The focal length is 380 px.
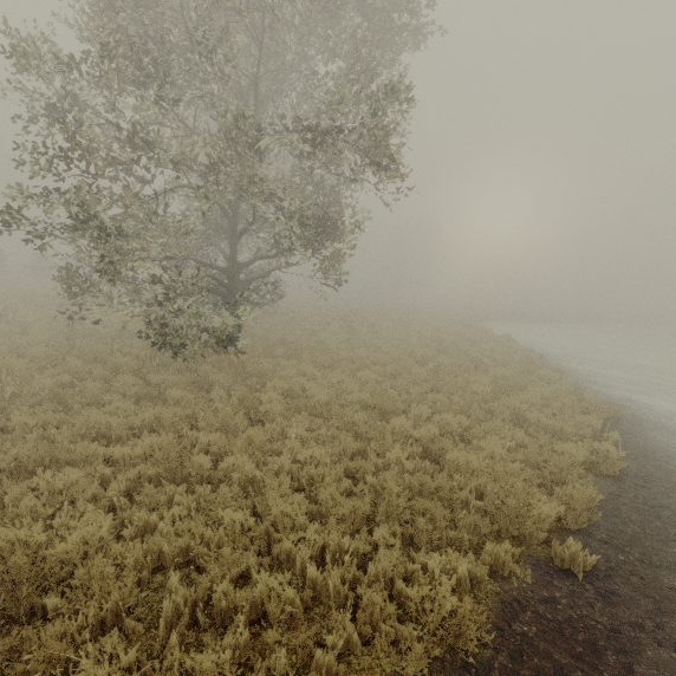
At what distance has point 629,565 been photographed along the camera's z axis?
17.8 feet

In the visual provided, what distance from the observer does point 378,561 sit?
4638 mm

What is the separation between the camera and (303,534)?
5006mm

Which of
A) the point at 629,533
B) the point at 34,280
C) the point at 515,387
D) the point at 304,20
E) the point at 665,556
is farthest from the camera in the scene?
the point at 34,280

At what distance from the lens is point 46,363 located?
1151cm

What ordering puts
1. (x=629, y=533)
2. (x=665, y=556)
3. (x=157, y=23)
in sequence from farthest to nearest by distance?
(x=157, y=23) → (x=629, y=533) → (x=665, y=556)

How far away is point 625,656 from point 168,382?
35.2ft

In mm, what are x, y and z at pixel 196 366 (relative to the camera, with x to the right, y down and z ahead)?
(-4212, 879, 11521)

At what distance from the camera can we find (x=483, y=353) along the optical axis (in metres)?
18.6

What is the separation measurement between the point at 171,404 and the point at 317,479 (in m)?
4.05

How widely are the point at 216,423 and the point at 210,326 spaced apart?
3026 millimetres

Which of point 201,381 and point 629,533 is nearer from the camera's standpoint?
point 629,533

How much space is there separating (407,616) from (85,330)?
52.1 feet

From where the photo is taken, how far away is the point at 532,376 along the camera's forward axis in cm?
1496

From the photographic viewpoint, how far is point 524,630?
4.27m

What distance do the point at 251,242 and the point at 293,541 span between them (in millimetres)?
19727

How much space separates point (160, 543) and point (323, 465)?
9.57ft

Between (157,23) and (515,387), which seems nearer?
(157,23)

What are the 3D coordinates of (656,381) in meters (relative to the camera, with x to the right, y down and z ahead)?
(15.90, 2.16, 18.27)

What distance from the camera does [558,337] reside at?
1282 inches

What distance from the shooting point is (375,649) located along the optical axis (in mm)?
3898

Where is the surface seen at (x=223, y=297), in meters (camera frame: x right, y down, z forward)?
(-4.04, -1.45, 13.68)

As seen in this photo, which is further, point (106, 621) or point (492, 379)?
point (492, 379)
